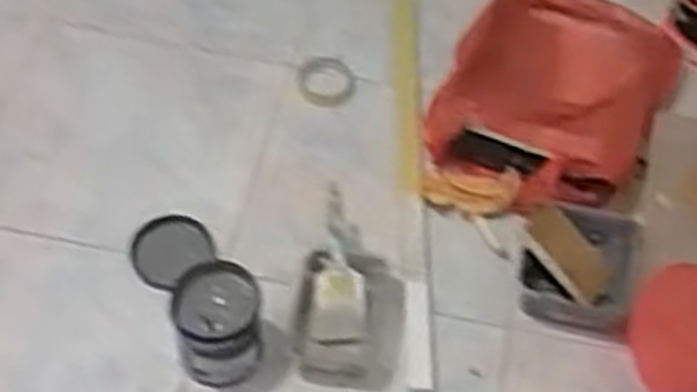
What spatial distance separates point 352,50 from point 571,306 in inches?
22.61

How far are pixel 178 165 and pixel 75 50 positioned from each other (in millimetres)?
310

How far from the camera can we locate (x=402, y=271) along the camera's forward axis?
56.44 inches

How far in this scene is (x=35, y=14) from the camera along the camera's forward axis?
1.751 meters

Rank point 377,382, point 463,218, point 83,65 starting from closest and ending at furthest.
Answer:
1. point 377,382
2. point 463,218
3. point 83,65

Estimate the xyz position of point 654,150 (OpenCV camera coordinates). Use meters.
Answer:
(0.458, -0.068, 1.565)

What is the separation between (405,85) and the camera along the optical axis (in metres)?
1.675

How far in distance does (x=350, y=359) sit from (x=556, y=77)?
0.575m

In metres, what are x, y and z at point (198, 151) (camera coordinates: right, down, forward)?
(-0.220, -0.065, 1.564)

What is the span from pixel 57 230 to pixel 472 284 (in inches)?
22.99

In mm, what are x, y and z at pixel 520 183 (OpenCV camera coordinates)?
(245, -18, 1502)

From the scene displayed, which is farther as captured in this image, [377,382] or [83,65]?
[83,65]

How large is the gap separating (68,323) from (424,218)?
506 mm

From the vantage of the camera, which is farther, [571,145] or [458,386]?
[571,145]

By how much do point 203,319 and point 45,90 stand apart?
56.2 centimetres

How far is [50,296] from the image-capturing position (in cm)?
143.7

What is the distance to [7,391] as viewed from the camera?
1341mm

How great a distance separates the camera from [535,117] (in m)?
1.635

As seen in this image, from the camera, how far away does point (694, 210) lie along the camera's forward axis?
149.2cm

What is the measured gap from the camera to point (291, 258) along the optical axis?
1.435 m

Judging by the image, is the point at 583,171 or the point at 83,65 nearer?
the point at 583,171

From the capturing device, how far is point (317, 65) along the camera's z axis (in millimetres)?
1702

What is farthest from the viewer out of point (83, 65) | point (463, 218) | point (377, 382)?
point (83, 65)
